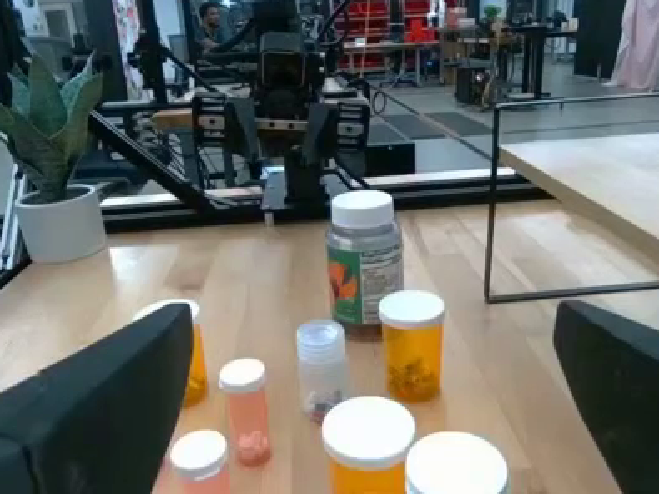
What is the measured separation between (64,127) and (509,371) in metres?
0.553

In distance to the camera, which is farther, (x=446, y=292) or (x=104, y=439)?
(x=446, y=292)

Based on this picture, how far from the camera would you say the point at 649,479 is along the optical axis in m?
0.082

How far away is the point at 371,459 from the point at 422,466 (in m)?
0.037

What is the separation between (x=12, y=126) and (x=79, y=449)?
66.1cm

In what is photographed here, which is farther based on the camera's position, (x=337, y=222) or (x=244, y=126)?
(x=244, y=126)

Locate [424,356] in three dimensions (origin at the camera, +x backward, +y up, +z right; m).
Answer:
(-0.368, -0.074, 0.064)

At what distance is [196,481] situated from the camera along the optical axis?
0.258m

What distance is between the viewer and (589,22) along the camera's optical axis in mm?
3935

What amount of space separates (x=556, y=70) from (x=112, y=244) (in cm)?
425.7

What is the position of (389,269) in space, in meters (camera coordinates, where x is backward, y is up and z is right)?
(-0.437, -0.018, 0.048)

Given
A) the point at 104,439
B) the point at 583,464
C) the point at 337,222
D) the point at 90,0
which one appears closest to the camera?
the point at 104,439

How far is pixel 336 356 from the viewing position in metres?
0.353

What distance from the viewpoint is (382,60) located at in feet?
13.908

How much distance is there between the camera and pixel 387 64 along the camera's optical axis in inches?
167.34

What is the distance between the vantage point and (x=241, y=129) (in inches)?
22.02

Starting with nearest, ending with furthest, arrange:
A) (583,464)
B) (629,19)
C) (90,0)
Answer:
1. (583,464)
2. (90,0)
3. (629,19)

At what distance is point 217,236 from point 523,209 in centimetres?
41.9

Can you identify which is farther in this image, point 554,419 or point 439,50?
point 439,50

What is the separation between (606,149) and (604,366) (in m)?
0.372

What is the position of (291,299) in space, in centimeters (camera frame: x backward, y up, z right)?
(-53.0, -5.1, -3.7)

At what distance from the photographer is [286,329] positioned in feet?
1.561

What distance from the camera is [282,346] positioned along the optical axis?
453 mm
